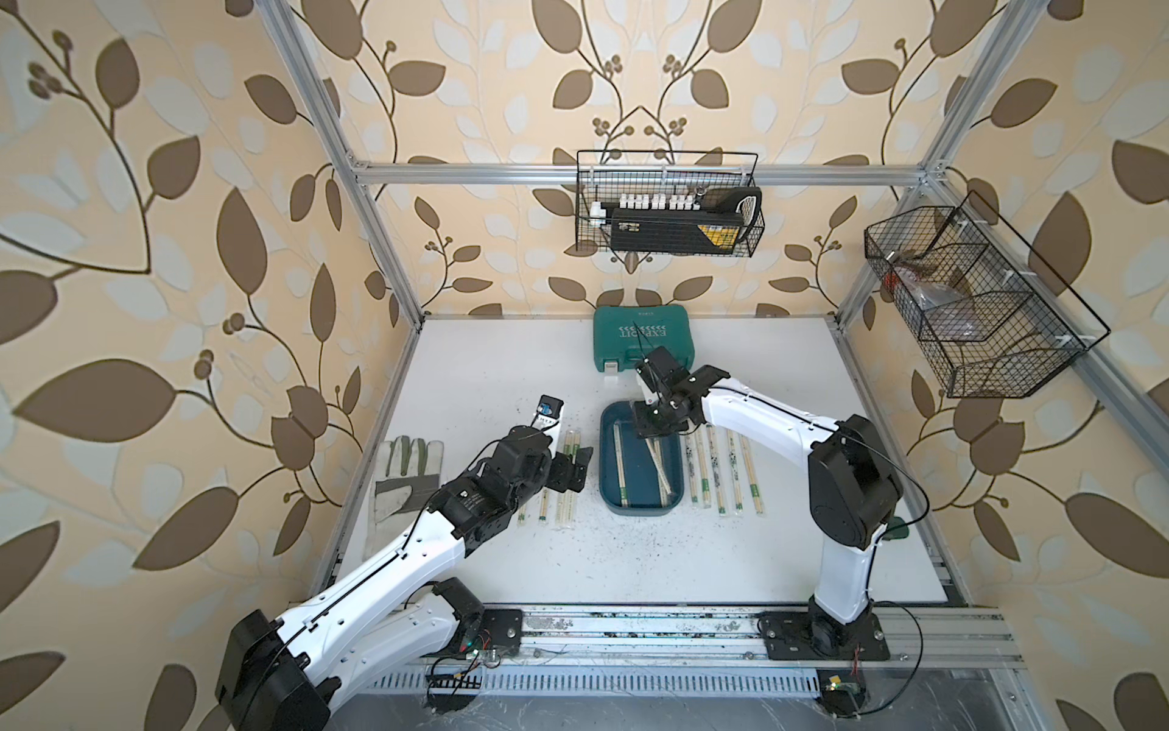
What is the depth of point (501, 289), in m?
1.188
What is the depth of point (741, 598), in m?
0.805
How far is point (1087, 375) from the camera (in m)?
0.608
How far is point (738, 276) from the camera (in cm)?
115.7
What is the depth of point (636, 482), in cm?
92.5
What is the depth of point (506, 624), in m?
0.763
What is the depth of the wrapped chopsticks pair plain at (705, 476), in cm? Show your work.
Opposite edges: (705, 445), (705, 507)
Real span: about 13.2 cm
Span in the image = 507 - 445 = 62 px
Focal length: about 450 px
Depth = focal length * real span / span in the image = 450 * 13.2 / 62 = 95.8 cm
